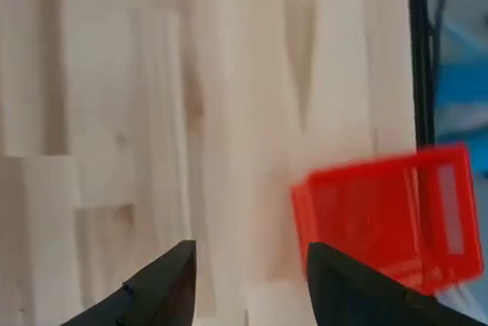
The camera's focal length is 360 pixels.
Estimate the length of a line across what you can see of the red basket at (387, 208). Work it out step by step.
Physical size ~ 14.5 cm
Edges: (300, 243), (475, 213)
Apparent size = sqrt((475 - 300)**2 + (243 - 213)**2) = 178 px
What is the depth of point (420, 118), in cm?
36.1
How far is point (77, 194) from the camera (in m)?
0.272
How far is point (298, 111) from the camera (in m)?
0.324
